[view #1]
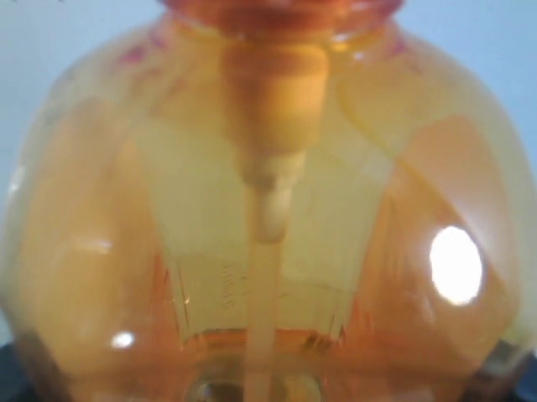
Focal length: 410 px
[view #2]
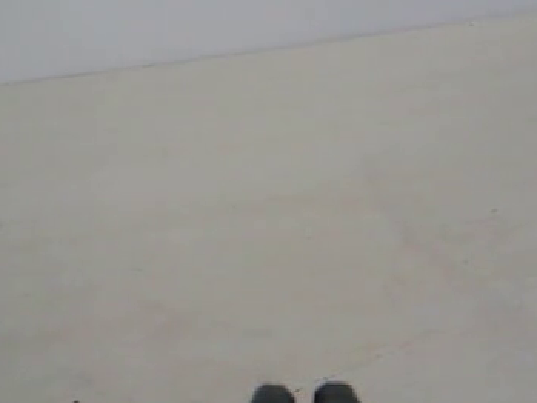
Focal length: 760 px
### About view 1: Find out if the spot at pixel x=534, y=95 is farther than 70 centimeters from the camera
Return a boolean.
false

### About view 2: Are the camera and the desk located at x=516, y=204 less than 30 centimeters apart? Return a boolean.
false

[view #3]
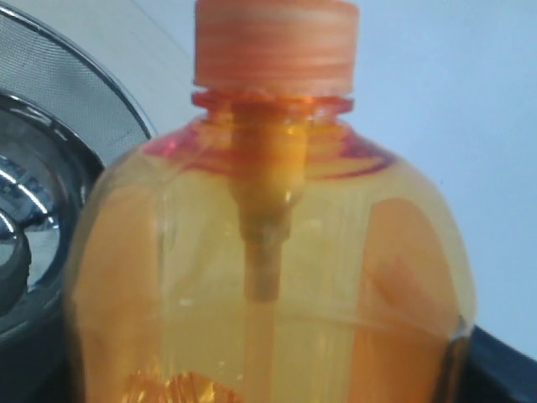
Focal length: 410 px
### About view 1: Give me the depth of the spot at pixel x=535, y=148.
It's roughly 46.1 centimeters from the lens.

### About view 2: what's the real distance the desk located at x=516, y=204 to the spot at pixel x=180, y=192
I get 20.9 centimeters.

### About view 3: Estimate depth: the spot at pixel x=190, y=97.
The spot at pixel x=190, y=97 sits about 44.3 centimeters away.

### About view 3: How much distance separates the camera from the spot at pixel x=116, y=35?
43.0 centimeters or so.

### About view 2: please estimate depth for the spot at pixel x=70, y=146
I'd say 56.2 centimeters.

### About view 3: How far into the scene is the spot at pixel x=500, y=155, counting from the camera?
Roughly 42.1 centimeters from the viewpoint.

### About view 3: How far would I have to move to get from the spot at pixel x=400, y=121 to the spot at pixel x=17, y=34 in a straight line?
About 35.1 centimeters apart.

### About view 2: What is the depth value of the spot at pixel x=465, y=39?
It's about 65.8 centimeters away.

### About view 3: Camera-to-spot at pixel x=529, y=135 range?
40.3 centimeters from the camera.

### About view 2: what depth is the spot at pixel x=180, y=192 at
Roughly 49.3 centimeters.

